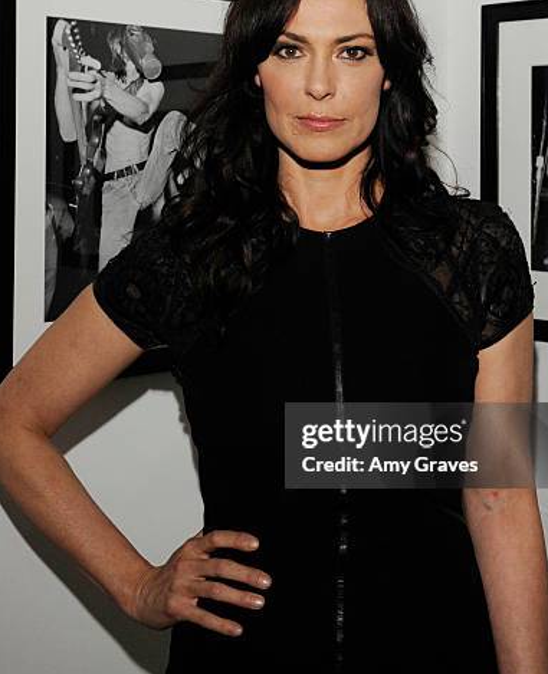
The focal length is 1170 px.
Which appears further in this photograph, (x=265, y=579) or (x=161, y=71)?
(x=161, y=71)

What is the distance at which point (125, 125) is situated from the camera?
166 cm

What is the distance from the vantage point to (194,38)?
1.73m

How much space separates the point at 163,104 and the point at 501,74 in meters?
0.63

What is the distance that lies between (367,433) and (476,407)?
0.13 meters

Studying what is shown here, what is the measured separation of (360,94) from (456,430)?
406 millimetres

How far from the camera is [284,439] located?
4.34ft

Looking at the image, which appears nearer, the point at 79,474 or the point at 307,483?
the point at 307,483

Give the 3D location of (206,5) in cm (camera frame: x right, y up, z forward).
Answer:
(-10, 50, 175)

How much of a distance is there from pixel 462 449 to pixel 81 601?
0.66 meters

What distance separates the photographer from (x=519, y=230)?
1992mm

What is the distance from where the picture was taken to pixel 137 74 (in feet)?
5.46

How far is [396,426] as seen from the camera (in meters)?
1.35

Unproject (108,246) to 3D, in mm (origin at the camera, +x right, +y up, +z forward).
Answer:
(-235, 129, 1663)

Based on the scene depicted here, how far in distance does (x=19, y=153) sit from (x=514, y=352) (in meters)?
0.69

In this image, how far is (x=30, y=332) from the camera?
5.22 ft

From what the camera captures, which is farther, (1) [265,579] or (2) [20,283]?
(2) [20,283]

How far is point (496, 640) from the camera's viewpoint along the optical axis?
1367 millimetres

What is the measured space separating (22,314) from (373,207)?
1.68ft

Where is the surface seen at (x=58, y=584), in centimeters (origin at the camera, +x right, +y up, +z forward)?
(-31, -36, 170)

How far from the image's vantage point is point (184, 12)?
1718mm
